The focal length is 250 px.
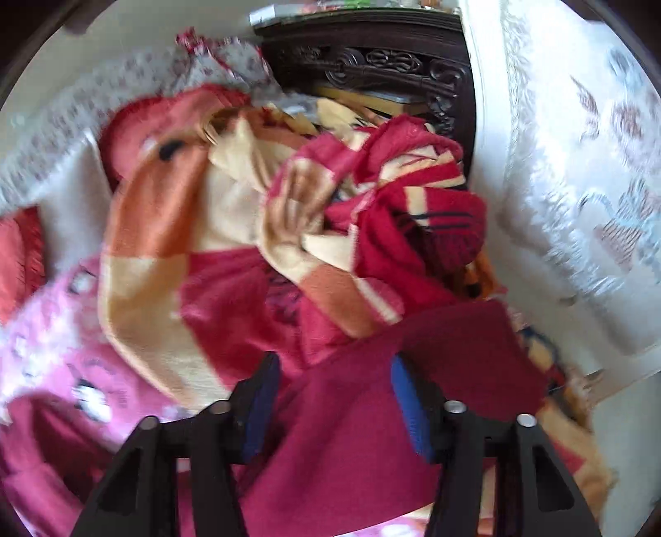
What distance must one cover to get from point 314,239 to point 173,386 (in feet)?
0.479

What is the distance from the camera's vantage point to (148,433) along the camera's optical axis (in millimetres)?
56

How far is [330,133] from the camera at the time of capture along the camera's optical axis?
7.56 inches

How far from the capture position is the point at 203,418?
0.067 metres

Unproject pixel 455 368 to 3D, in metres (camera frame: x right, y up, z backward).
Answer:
(0.061, -0.038, -0.113)

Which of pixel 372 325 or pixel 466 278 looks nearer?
pixel 372 325

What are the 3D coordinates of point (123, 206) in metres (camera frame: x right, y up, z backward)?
(-0.194, 0.081, -0.168)

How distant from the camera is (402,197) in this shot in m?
0.145

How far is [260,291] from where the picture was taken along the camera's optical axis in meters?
0.202

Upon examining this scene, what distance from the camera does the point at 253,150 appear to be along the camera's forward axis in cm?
19.3

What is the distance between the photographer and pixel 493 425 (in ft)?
0.212

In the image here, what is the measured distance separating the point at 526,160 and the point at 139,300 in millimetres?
395

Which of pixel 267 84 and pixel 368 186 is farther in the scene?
pixel 267 84

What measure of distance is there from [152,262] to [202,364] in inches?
4.11

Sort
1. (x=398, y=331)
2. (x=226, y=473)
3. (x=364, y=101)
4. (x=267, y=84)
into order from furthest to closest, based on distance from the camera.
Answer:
1. (x=364, y=101)
2. (x=267, y=84)
3. (x=398, y=331)
4. (x=226, y=473)

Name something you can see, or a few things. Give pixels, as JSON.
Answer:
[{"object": "white lace cloth", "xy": [578, 186]}, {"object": "dark carved headboard", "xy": [372, 62]}]

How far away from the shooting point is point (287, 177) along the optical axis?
19.9 centimetres
